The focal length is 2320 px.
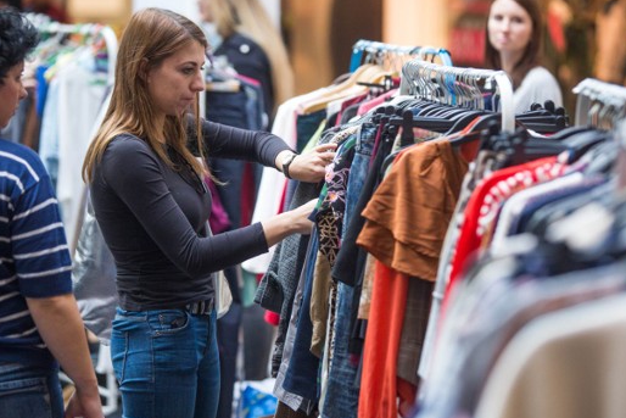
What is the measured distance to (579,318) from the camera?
3.41 metres

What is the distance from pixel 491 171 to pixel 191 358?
1.83m

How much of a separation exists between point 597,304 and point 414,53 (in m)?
4.24

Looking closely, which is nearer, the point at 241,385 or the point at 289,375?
the point at 289,375

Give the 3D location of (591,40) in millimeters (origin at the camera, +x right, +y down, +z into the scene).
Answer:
(1770, -1069, 14752)

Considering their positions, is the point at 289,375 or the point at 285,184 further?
the point at 285,184

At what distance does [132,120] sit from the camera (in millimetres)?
6500

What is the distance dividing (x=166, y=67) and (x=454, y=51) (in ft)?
32.5

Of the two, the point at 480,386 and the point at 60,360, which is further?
the point at 60,360

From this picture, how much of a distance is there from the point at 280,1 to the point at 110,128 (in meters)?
9.75

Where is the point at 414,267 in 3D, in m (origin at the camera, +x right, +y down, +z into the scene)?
(0.23, 0.13, 5.32)

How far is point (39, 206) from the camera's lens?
5623 mm

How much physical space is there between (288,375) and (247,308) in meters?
5.01

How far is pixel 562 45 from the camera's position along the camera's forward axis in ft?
49.5

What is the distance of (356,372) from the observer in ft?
19.5

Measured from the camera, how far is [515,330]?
142 inches

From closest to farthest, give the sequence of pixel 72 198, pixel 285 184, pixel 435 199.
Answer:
1. pixel 435 199
2. pixel 285 184
3. pixel 72 198

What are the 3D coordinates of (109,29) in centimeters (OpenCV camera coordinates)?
(-95, -83, 1077)

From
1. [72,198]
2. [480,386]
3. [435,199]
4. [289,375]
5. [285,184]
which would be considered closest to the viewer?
[480,386]

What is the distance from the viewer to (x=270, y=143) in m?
7.30

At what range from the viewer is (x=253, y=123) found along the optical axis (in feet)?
34.4

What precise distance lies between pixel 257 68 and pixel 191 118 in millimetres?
4767

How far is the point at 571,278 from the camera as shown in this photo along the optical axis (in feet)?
12.1
